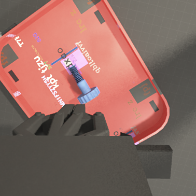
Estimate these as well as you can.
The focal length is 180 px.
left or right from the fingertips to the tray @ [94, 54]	right
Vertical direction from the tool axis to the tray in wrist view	up
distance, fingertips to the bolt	13 centimeters
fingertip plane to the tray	16 centimeters
